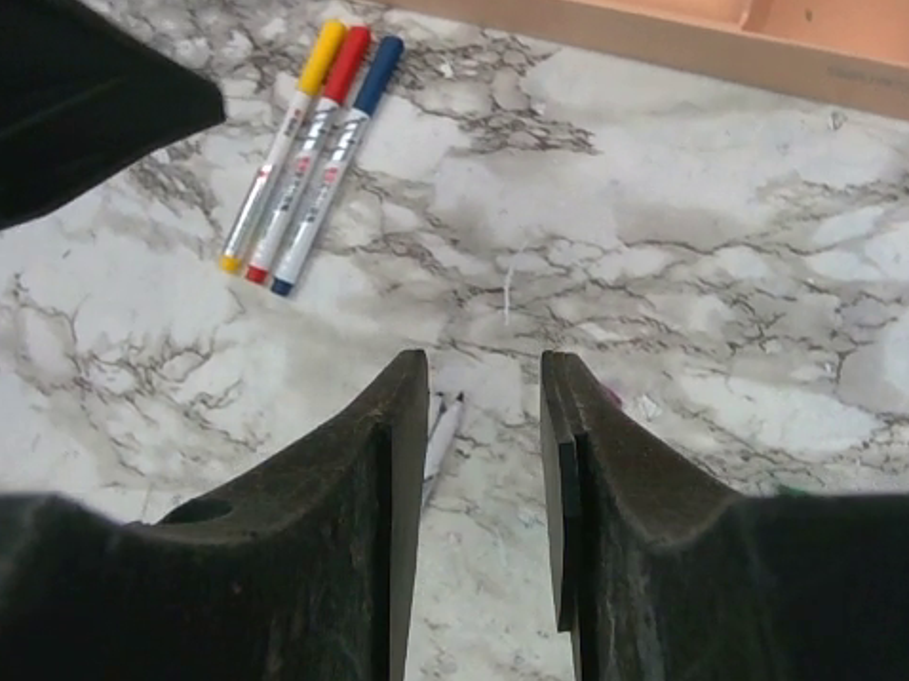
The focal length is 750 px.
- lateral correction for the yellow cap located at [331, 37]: Left.
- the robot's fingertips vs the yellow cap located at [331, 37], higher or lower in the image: Lower.
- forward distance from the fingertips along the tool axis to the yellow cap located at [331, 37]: 26.1 centimetres.
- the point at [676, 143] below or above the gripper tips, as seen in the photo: Above.
